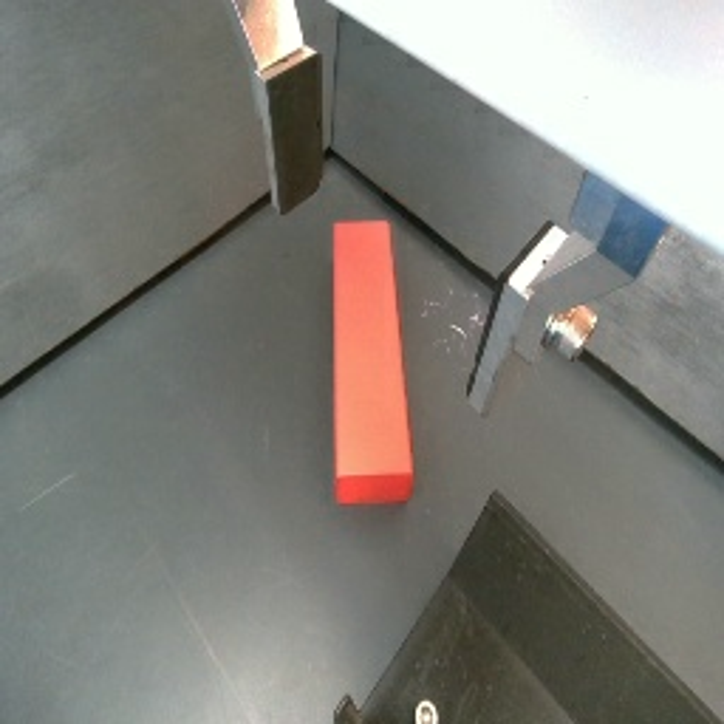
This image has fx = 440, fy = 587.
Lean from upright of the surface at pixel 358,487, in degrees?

About 6°

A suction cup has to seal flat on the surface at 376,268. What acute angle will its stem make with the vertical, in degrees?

About 1°

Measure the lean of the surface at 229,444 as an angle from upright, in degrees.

About 90°

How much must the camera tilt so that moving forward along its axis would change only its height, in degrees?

About 38°

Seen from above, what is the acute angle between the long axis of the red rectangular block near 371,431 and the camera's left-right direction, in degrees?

About 87°

